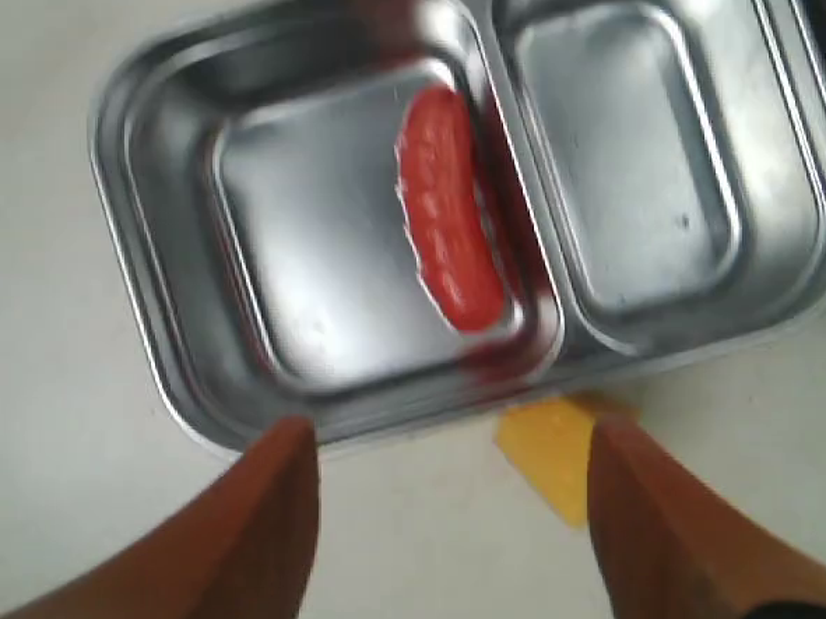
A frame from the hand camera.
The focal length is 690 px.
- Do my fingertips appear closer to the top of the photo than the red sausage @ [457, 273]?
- no
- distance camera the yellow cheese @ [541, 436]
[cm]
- 25.3 centimetres
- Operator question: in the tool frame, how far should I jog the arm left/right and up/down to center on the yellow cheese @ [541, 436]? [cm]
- right by 3.4 centimetres, then down by 6.8 centimetres
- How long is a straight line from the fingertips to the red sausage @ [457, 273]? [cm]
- 13.1 centimetres
